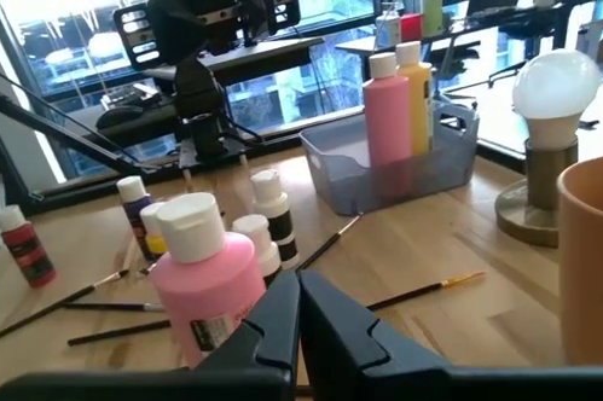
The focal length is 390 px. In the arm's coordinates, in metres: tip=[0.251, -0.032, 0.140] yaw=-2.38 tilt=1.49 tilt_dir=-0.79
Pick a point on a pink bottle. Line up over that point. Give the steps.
Pink bottle: pixel (206, 278)
Spot straight below the gripper: below the image
Gap right in the image ~ -0.044 m
Gap up in the image ~ 0.050 m
Image right, in the arm's axes = (cos(yaw), sin(yaw)) = (cos(-2.38), sin(-2.38)) = (-0.724, -0.690)
Image up, in the arm's axes = (-sin(yaw), cos(yaw)) = (0.690, -0.724)
Move = gap right * image right + gap up * image up = -0.044 * (-0.724, -0.690) + 0.050 * (0.690, -0.724) = (0.066, -0.006) m
Target = tip + move = (0.251, -0.032) + (0.066, -0.006) = (0.317, -0.038) m
Distance to move = sqrt(0.066**2 + (-0.006)**2) = 0.066 m
Already lined up (within 0.02 m)? 0.066 >= 0.02, so no
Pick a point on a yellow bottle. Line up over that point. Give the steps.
Yellow bottle: pixel (412, 68)
Spot straight below the gripper: below the image
Gap right in the image ~ 0.156 m
Gap up in the image ~ 0.391 m
Image right, in the arm's axes = (cos(yaw), sin(yaw)) = (cos(-2.38), sin(-2.38)) = (-0.724, -0.690)
Image up, in the arm's axes = (-sin(yaw), cos(yaw)) = (0.690, -0.724)
Move = gap right * image right + gap up * image up = 0.156 * (-0.724, -0.690) + 0.391 * (0.690, -0.724) = (0.157, -0.391) m
Target = tip + move = (0.251, -0.032) + (0.157, -0.391) = (0.408, -0.423) m
Distance to move = sqrt(0.157**2 + (-0.391)**2) = 0.421 m
Already lined up (within 0.02 m)? 0.421 >= 0.02, so no
